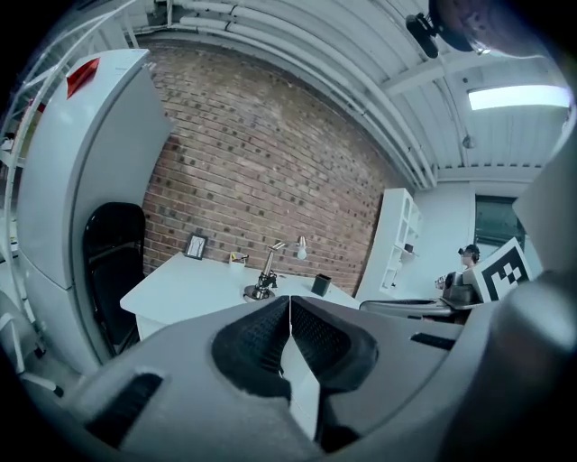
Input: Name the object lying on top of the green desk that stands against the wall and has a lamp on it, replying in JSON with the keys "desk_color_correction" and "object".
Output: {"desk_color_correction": "The desk is white, not green.", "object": "a picture frame, among other things"}
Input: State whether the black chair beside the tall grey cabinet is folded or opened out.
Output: The black chair looks folded up.
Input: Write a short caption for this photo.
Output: Gripper facing a desk by brickwork
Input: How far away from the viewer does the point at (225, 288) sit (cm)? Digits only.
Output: 58.0
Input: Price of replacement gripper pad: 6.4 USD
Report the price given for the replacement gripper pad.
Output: The replacement gripper pad is priced at 6.4 USD.
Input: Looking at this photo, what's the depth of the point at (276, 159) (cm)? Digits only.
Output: 92.9
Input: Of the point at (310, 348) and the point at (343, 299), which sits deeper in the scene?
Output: point at (343, 299)
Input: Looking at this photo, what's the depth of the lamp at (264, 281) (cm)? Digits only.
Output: 55.9
